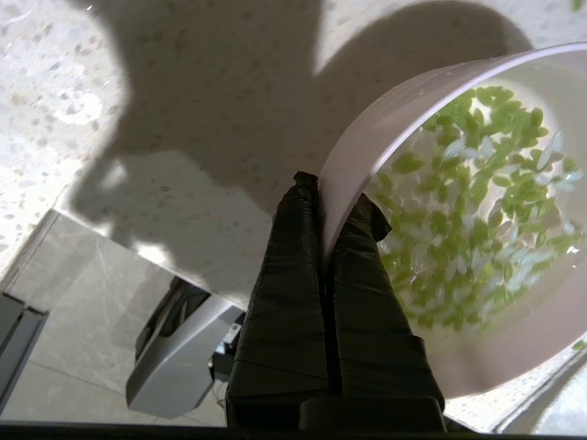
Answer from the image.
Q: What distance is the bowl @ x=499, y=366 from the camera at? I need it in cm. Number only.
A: 16.7
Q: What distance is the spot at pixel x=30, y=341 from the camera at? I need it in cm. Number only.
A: 106.6
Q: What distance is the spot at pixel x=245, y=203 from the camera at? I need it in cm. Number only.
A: 17.4
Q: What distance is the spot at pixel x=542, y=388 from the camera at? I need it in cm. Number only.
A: 28.0
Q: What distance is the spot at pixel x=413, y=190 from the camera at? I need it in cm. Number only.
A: 15.5
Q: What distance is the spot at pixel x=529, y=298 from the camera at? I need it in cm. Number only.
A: 16.7
